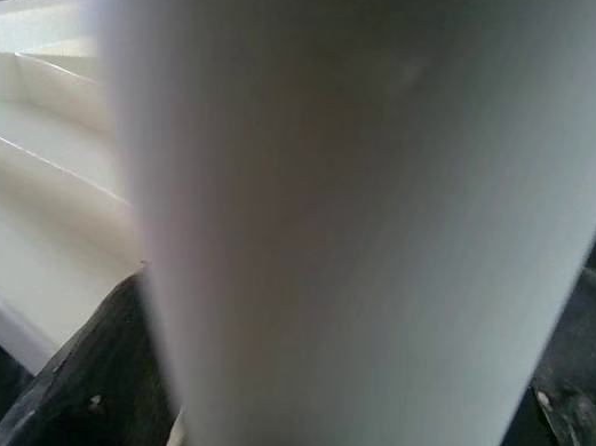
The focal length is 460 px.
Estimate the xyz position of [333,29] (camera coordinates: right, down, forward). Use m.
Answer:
(0.004, -0.019, 0.046)

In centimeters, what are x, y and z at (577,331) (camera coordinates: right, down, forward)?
(3.9, 1.5, 6.2)

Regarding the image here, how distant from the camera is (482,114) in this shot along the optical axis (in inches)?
2.08

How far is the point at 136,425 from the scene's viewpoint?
65 millimetres

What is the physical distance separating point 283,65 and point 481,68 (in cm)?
2.2

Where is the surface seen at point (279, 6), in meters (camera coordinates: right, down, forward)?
(-0.002, -0.023, 0.048)

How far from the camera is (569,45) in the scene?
6.3 cm

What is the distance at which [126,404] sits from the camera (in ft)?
0.210

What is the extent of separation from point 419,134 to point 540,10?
2.2 cm

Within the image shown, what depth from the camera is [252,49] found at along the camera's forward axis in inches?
2.04

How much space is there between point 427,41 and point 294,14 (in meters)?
0.014

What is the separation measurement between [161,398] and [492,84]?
0.061 meters

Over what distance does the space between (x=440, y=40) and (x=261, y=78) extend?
0.020 meters

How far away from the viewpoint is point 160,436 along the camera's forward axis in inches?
2.64

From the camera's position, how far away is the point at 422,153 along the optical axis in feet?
0.164

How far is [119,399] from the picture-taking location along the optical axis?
0.209ft

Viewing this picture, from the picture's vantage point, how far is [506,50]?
5.1 cm
